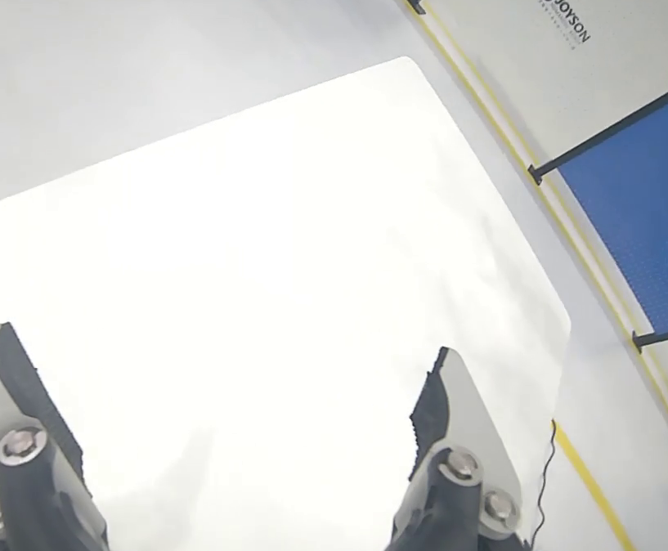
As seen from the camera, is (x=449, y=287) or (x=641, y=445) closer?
(x=449, y=287)

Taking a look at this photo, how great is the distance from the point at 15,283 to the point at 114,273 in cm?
6.3

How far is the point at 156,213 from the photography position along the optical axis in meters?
0.296

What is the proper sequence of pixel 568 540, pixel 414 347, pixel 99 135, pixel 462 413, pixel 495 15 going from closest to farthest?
pixel 462 413 → pixel 414 347 → pixel 99 135 → pixel 568 540 → pixel 495 15

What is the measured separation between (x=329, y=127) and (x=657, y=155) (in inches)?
119.02

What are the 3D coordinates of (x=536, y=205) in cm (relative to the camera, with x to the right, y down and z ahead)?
(132.8, -45.0, 299.0)

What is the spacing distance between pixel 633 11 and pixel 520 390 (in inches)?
112.34

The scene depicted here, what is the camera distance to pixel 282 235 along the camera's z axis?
1.270 ft

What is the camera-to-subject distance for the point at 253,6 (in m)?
1.712

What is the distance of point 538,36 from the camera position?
9.238 feet

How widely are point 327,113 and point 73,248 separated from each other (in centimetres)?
38.0

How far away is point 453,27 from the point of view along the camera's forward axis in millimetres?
3013

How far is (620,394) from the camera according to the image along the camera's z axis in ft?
8.796

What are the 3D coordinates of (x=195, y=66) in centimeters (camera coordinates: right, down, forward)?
(-45.8, -69.9, 132.6)

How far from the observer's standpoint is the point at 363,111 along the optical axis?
0.594 meters

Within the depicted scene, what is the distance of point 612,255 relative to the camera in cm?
314.0

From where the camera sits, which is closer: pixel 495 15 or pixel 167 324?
pixel 167 324

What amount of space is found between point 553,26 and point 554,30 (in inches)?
1.01

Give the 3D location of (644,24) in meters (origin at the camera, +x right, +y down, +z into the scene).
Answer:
(1.690, -1.369, 2.532)

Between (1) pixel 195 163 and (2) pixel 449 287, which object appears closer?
(1) pixel 195 163

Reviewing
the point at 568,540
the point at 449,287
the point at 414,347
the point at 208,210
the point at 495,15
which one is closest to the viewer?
the point at 208,210

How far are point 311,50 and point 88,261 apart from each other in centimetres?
188.9

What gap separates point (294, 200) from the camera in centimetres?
42.0
